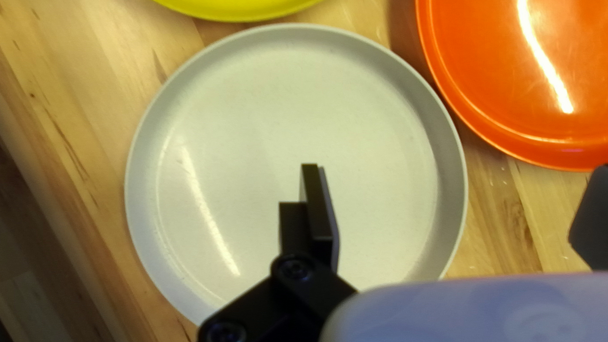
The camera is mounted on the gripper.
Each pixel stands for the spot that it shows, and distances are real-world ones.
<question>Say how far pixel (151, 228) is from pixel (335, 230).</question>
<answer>0.272 meters</answer>
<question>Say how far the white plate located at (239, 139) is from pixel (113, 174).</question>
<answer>0.104 meters</answer>
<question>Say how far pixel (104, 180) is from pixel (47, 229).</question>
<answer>0.065 meters</answer>
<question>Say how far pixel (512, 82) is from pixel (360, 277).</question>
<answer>0.185 meters</answer>
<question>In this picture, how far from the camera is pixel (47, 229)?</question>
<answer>0.355 meters</answer>
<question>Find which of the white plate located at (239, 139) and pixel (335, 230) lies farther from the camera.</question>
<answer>The white plate located at (239, 139)</answer>
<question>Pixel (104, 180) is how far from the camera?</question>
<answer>0.349 meters</answer>
